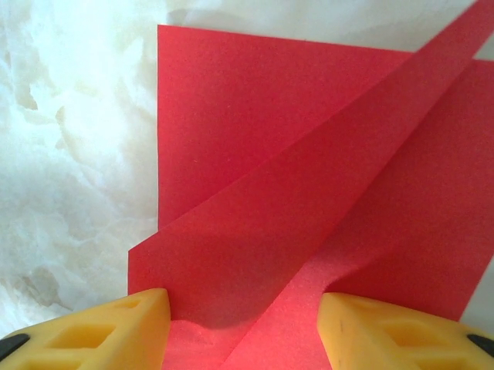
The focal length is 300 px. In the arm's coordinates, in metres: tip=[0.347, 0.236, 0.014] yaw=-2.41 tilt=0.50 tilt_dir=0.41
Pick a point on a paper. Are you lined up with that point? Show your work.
Paper: at (279, 130)
Spot straight below the gripper: (249, 302)
Error right in the picture ≈ 0.006 m
Error up in the picture ≈ 0.052 m
Picture right, in the arm's axes = (cos(yaw), sin(yaw)) = (cos(-2.41), sin(-2.41)) = (-0.744, -0.668)
Picture up, in the arm's axes = (-sin(yaw), cos(yaw)) = (0.668, -0.744)
Move = error right * picture right + error up * picture up = 0.006 * (-0.744, -0.668) + 0.052 * (0.668, -0.744) = (0.030, -0.043) m
Target = tip + move = (0.347, 0.236) + (0.030, -0.043) = (0.377, 0.193) m
Length of the move = sqrt(0.030^2 + (-0.043)^2) = 0.052 m
Lined up (within 0.02 m)? 0.052 >= 0.02, so no
